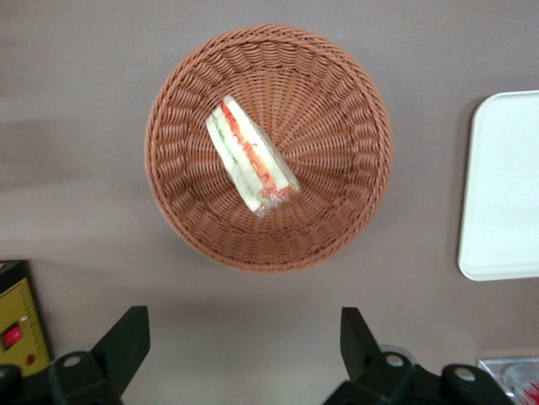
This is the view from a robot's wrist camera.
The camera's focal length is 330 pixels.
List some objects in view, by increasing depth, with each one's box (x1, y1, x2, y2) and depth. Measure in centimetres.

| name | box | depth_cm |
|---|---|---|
| wrapped sandwich | [206, 95, 301, 218] | 32.9 |
| brown wicker basket | [145, 24, 392, 273] | 41.2 |
| yellow black box | [0, 261, 51, 376] | 46.5 |
| white plastic tray | [458, 90, 539, 281] | 47.2 |

